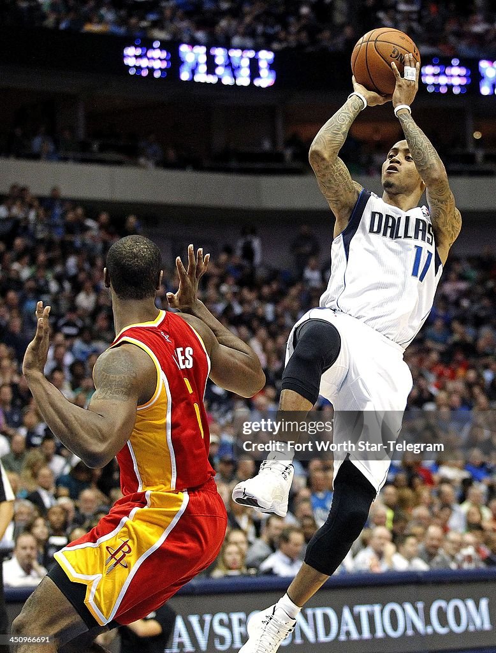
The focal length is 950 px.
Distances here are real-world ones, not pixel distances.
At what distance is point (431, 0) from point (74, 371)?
17.1m

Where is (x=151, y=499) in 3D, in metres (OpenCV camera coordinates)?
(-0.44, 0.79, 4.32)

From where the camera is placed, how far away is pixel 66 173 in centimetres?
2086

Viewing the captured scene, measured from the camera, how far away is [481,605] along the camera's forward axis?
8.81 m

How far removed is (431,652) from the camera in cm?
845

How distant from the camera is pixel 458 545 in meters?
10.3

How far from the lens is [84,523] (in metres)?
8.82

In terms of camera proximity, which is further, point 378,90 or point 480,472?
point 480,472

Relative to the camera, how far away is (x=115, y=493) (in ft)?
30.7

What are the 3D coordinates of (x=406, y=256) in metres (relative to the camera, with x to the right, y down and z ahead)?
(0.94, -0.42, 5.66)

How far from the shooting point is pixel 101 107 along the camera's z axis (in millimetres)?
24828

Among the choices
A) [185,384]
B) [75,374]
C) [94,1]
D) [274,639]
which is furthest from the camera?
[94,1]

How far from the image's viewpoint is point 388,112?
2616 centimetres

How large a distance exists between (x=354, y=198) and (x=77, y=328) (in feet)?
28.7

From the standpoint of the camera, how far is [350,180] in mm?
5707

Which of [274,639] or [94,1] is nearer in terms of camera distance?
[274,639]

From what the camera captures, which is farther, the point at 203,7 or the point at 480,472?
the point at 203,7

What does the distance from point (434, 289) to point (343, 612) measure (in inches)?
147

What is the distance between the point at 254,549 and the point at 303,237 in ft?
46.2

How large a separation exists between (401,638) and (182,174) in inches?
616

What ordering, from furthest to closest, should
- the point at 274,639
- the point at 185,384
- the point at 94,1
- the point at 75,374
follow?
the point at 94,1, the point at 75,374, the point at 274,639, the point at 185,384

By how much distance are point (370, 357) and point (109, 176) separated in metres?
16.9

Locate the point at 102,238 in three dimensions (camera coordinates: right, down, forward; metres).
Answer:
(-2.68, -1.63, 17.55)
